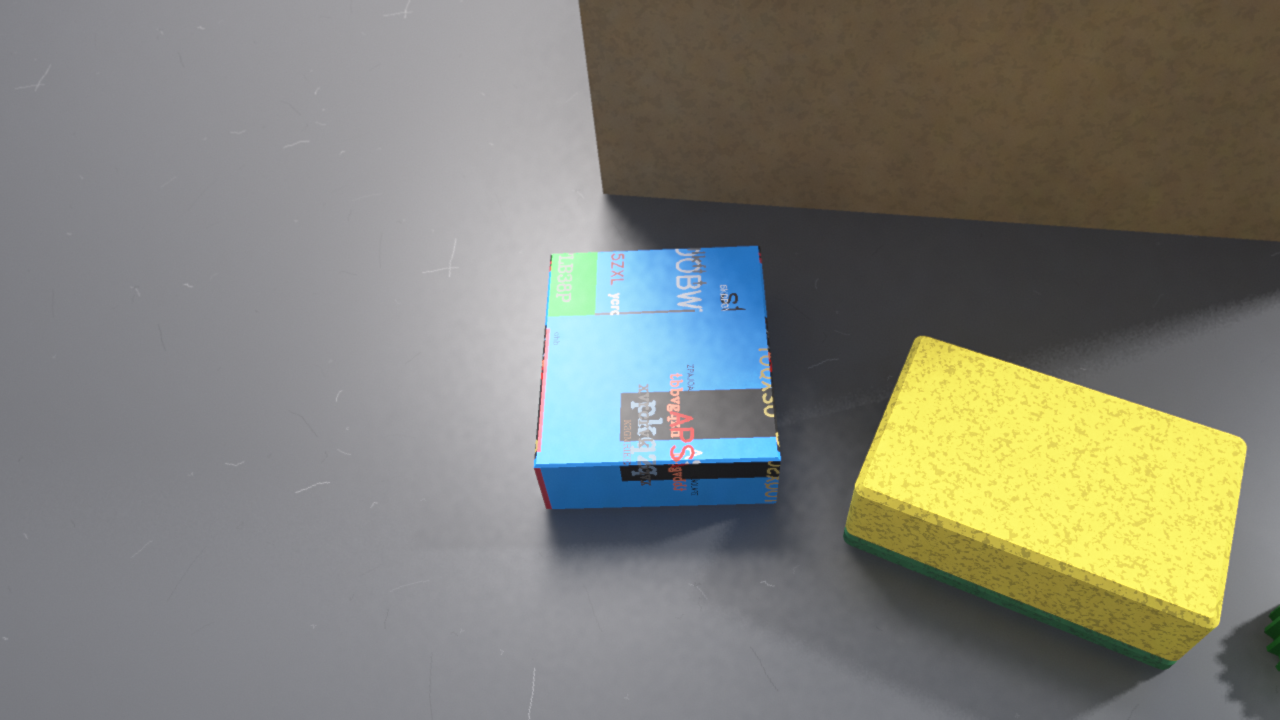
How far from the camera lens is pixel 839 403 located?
318 mm

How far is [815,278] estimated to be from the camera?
351mm

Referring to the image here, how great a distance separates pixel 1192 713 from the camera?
25.4 cm

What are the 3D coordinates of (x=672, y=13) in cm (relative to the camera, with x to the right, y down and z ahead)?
(1.1, -11.3, 31.3)

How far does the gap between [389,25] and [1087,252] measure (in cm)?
32.9

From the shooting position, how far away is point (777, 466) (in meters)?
0.279

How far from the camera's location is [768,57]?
320 millimetres

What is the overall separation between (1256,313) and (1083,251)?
59 mm

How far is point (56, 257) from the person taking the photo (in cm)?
38.2

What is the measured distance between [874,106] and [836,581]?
0.161 m

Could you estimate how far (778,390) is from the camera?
323mm

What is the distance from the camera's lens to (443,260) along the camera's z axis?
1.208ft

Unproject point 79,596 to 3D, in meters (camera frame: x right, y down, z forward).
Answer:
(-0.172, 0.073, 0.294)

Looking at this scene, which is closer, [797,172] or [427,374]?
[427,374]

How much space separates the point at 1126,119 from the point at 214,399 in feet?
1.064

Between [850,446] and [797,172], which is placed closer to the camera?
[850,446]

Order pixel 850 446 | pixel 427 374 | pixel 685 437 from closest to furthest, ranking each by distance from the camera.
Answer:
1. pixel 685 437
2. pixel 850 446
3. pixel 427 374
